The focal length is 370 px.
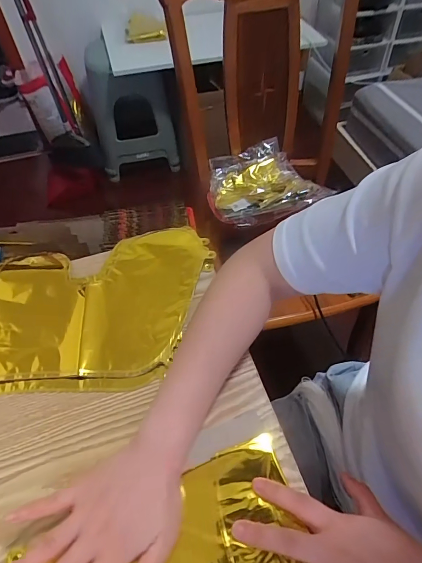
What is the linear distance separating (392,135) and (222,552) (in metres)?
2.04

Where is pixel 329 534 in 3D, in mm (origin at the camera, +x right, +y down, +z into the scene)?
(93, 200, 295)

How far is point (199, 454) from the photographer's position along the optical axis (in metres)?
0.35

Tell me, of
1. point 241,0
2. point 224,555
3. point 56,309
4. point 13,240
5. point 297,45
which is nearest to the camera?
point 224,555

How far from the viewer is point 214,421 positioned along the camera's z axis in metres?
0.37

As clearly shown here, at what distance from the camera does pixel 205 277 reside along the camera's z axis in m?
0.48

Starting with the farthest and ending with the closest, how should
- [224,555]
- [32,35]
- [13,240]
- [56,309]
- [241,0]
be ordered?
[32,35]
[241,0]
[13,240]
[56,309]
[224,555]

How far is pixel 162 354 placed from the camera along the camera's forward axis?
408 mm

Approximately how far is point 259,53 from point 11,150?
176.6 centimetres

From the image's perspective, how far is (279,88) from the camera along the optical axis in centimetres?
109.8

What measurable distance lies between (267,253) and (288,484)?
0.703 feet

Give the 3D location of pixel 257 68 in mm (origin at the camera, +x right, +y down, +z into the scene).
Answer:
(127, -574, 1006)

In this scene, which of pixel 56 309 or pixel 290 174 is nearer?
pixel 56 309

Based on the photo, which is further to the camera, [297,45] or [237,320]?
[297,45]

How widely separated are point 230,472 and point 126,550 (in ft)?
0.34

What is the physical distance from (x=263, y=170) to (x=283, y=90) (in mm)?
275

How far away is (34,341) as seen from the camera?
0.42m

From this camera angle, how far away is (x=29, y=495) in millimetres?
335

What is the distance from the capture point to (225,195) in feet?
3.28

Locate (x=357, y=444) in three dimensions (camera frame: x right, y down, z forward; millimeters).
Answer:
(178, 198, 453)

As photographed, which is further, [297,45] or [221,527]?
[297,45]

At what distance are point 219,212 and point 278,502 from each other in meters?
0.72

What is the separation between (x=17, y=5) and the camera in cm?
125.8
